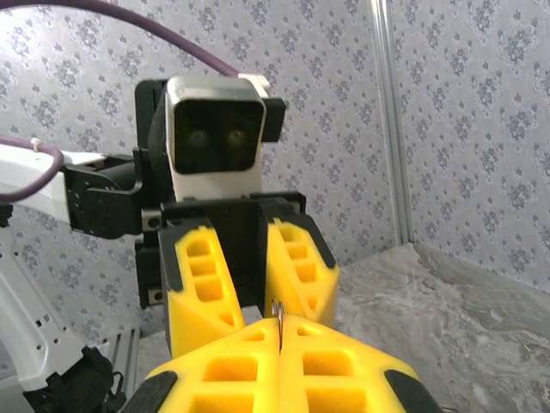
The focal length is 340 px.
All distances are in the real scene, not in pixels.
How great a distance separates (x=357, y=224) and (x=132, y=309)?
595 mm

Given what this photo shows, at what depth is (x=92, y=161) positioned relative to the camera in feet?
1.00

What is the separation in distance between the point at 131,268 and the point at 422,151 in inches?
28.95

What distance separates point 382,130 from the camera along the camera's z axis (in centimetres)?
88.2

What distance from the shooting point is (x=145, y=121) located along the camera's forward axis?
0.820 feet

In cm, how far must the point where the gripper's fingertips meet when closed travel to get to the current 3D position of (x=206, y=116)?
10.2

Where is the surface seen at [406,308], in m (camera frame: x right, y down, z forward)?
(0.245, 0.192, 0.631)

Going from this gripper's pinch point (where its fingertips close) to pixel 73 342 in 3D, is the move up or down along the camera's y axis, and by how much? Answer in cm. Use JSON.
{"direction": "down", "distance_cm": 13.5}

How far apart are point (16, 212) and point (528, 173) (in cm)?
96.0

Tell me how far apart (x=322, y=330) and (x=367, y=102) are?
2.812 feet

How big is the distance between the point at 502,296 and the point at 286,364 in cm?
69.2

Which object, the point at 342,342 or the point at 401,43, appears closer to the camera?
the point at 342,342

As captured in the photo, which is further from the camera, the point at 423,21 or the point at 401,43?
the point at 401,43

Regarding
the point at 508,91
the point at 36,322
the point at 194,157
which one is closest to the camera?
the point at 194,157

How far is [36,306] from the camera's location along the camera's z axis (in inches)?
15.46

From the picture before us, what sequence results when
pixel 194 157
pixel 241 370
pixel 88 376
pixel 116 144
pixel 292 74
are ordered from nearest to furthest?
1. pixel 241 370
2. pixel 194 157
3. pixel 88 376
4. pixel 116 144
5. pixel 292 74

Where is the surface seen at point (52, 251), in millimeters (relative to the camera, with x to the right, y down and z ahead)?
(-457, 92, 680)

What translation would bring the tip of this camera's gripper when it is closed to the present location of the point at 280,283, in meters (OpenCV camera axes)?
(0.001, 0.000, 0.063)

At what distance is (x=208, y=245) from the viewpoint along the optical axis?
15.5 cm

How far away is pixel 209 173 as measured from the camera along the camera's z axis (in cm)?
17.7

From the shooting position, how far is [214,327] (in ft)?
0.40

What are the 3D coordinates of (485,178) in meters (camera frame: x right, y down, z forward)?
(0.425, -0.057, 0.675)

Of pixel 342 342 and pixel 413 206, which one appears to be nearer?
pixel 342 342

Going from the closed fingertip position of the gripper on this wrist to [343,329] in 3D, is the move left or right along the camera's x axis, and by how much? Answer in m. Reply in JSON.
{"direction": "right", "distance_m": 0.121}

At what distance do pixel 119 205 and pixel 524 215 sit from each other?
26.93 inches

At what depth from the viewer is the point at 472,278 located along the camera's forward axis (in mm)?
680

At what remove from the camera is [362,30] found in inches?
32.16
